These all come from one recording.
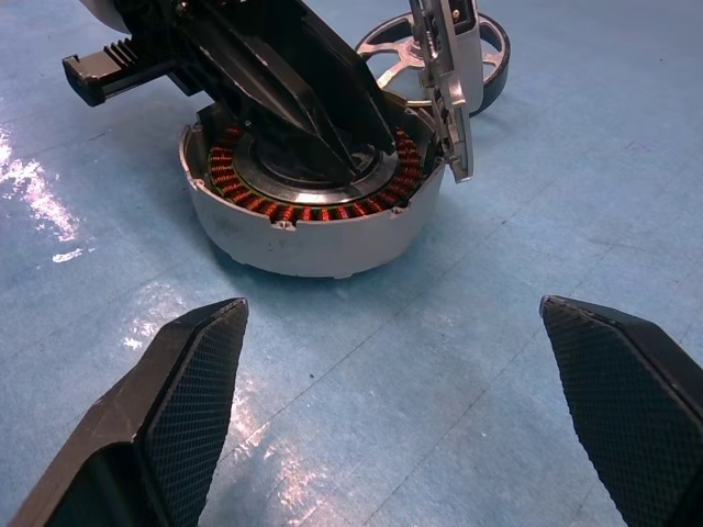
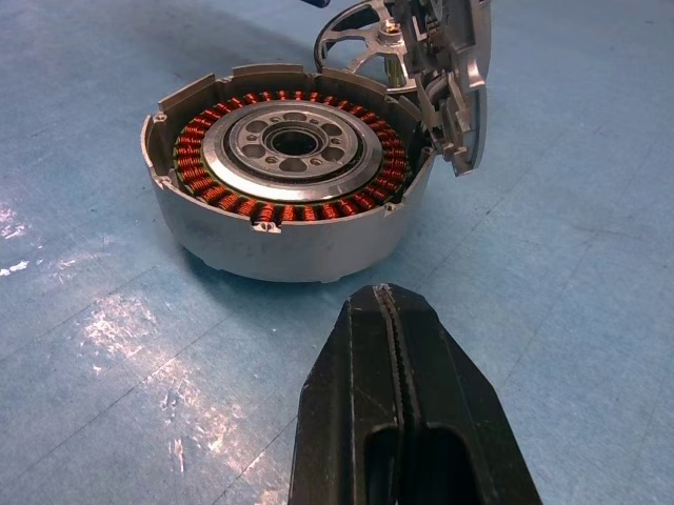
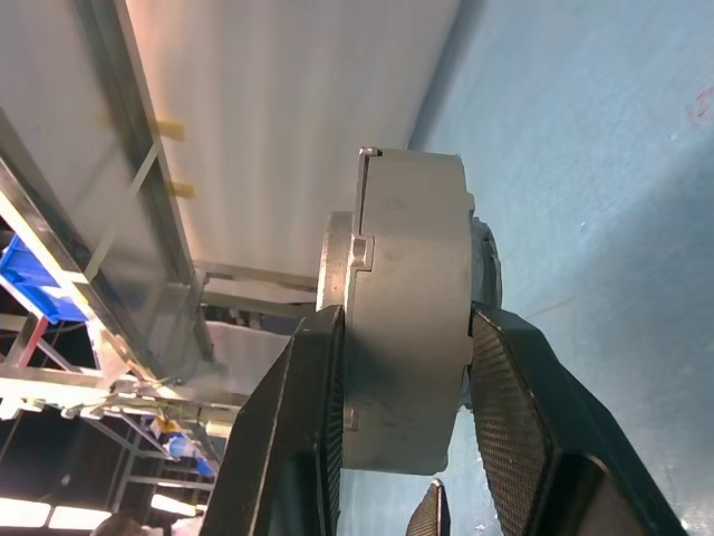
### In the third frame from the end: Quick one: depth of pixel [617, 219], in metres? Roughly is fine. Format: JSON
{"result_m": 0.18}

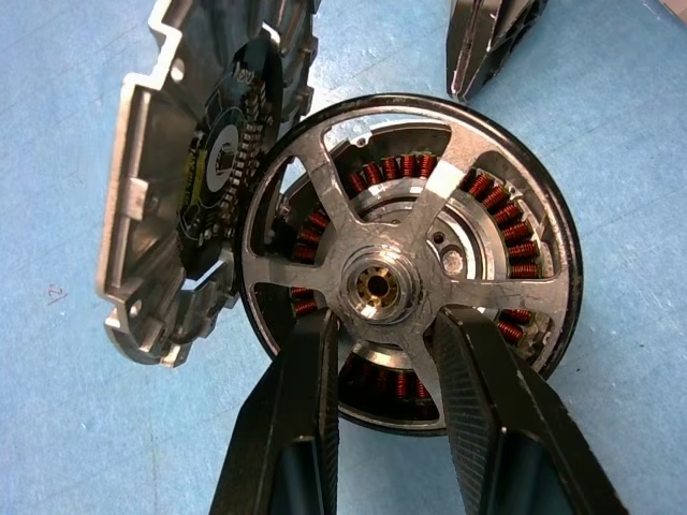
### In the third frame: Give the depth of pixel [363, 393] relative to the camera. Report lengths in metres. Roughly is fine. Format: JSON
{"result_m": 0.09}

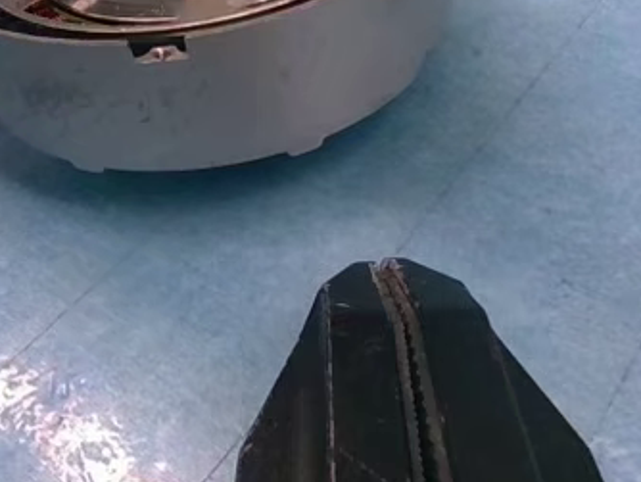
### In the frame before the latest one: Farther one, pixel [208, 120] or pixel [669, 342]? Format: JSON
{"result": "pixel [669, 342]"}

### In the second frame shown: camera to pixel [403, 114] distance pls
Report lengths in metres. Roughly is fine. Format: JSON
{"result_m": 0.16}

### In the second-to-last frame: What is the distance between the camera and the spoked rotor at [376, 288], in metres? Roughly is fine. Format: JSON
{"result_m": 0.09}

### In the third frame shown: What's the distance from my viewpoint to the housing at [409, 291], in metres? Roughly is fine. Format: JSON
{"result_m": 0.09}

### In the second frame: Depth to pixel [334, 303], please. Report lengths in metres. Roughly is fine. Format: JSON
{"result_m": 0.13}

